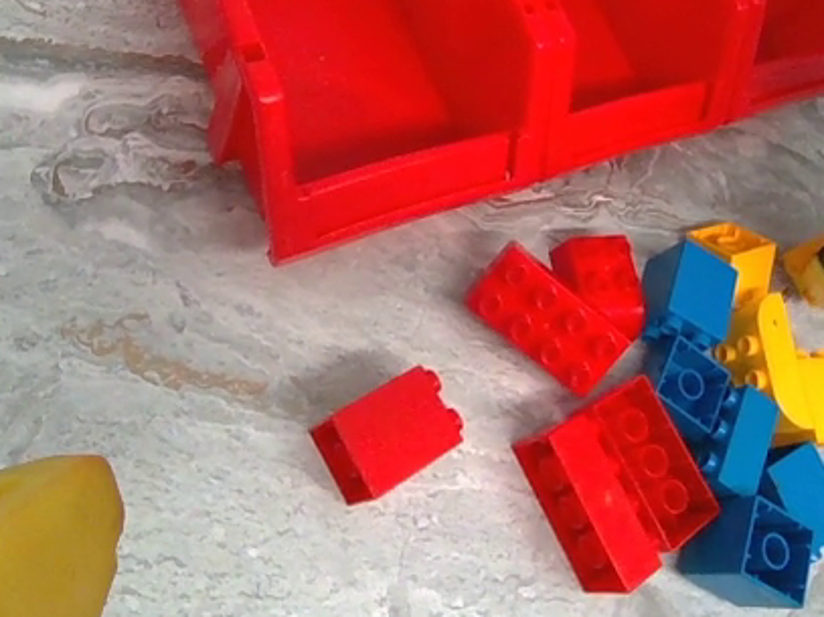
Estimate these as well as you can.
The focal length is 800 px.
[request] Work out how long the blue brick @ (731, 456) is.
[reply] 49 mm
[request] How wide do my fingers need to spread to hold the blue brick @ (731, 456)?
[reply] 25 mm
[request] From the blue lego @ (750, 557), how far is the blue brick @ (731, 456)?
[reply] 39 mm
